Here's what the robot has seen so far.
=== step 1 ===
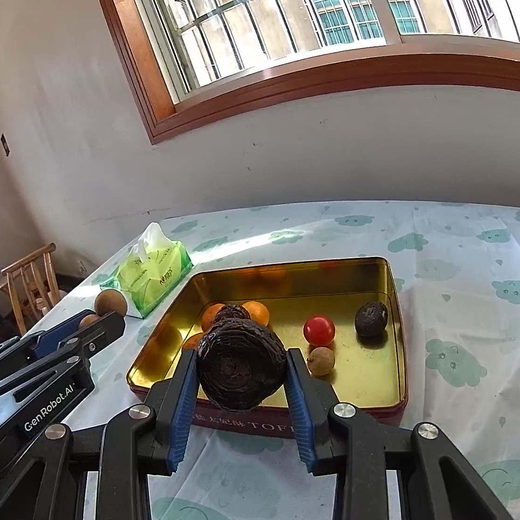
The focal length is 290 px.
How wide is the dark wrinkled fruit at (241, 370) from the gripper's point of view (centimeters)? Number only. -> 3.7
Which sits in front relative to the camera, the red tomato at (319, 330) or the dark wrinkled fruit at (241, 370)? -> dark wrinkled fruit
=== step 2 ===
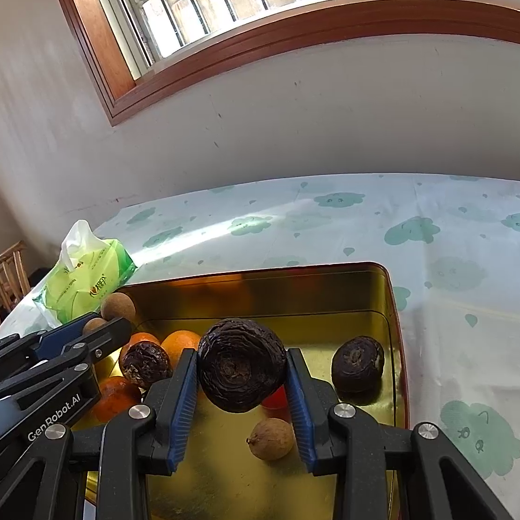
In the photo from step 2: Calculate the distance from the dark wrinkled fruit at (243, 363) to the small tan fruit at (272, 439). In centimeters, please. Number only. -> 6.2
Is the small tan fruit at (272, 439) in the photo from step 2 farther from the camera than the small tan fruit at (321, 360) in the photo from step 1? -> No
